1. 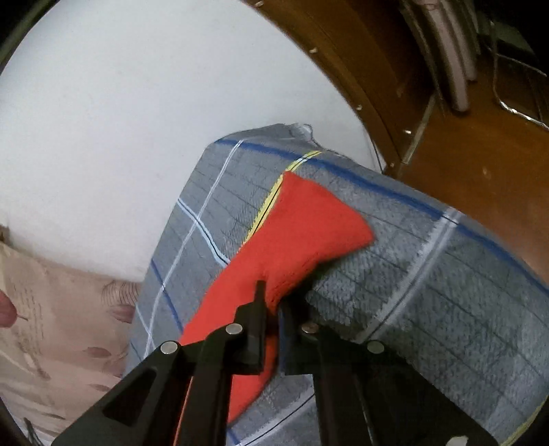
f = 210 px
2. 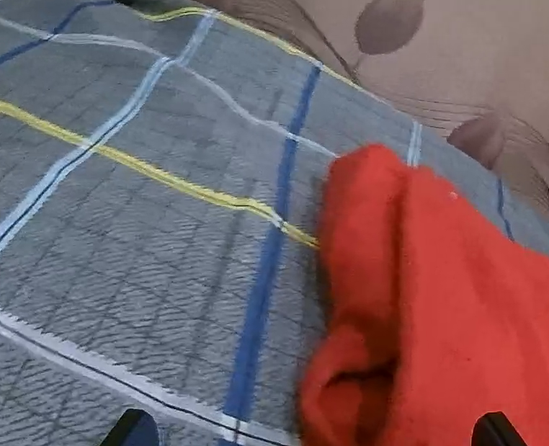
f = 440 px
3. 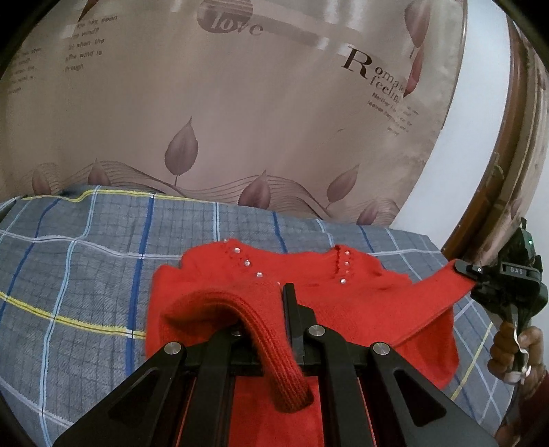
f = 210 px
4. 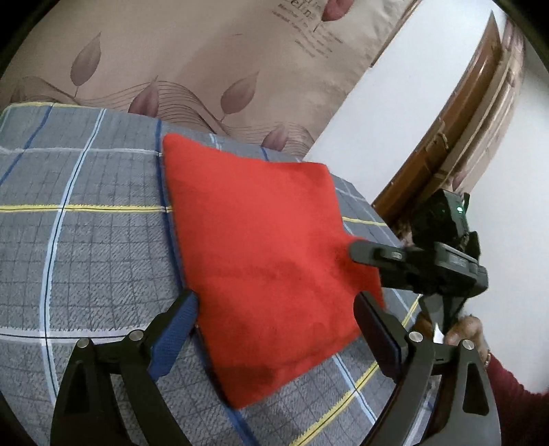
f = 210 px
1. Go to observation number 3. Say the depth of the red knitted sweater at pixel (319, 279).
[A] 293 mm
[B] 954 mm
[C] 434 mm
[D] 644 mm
A
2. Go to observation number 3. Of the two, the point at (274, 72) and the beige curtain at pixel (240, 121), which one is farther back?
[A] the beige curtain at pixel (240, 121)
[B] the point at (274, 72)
A
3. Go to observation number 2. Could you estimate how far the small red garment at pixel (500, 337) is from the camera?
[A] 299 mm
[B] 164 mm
B
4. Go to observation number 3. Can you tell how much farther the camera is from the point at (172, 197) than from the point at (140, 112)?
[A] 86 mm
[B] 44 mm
A
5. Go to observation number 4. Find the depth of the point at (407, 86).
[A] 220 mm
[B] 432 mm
B
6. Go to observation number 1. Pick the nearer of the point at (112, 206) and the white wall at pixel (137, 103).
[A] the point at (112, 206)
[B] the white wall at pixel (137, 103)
B
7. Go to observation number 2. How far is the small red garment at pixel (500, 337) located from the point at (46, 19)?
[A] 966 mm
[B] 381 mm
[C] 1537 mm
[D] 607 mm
B
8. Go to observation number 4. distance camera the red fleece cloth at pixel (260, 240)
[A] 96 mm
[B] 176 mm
B
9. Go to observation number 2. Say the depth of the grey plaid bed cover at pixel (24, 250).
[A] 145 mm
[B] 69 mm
A
